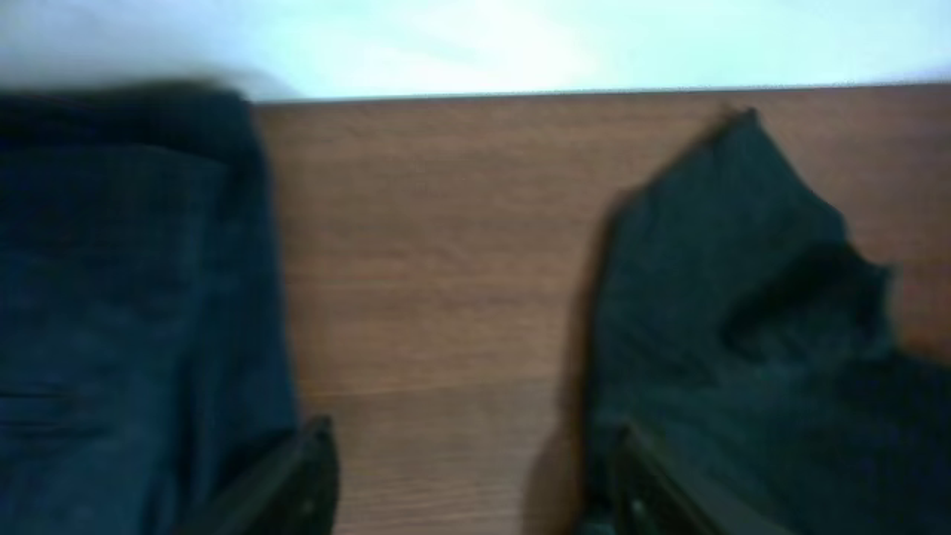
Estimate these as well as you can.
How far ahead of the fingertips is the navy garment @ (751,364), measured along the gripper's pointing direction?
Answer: about 5.3 inches
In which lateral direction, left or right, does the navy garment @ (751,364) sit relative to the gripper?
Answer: right
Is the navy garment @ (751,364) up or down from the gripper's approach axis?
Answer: down
